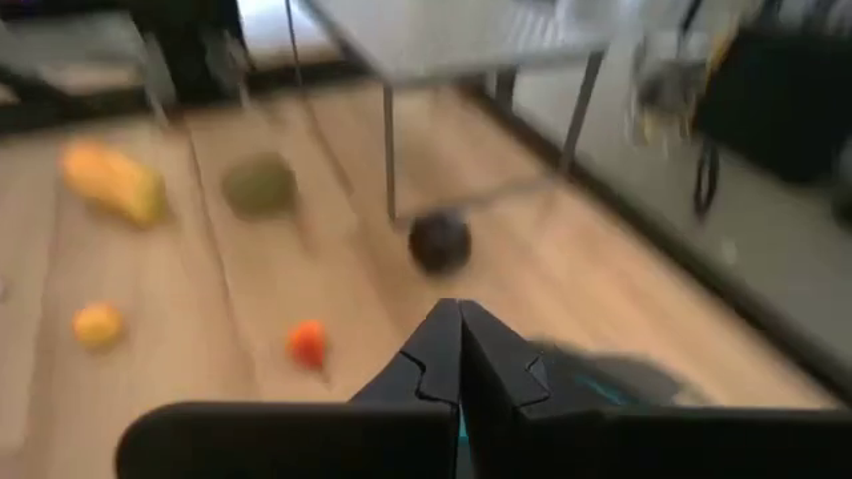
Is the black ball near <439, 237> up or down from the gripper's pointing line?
Down

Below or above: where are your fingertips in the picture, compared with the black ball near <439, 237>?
Below

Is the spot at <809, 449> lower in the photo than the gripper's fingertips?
Yes

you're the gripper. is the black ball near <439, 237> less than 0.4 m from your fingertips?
Yes

